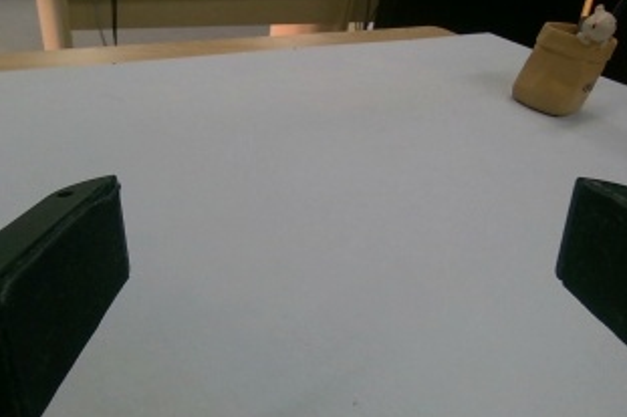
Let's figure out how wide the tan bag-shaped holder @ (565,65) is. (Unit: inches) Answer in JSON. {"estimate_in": 2.6}
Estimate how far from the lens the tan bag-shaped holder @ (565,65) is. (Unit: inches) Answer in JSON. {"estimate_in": 16.7}
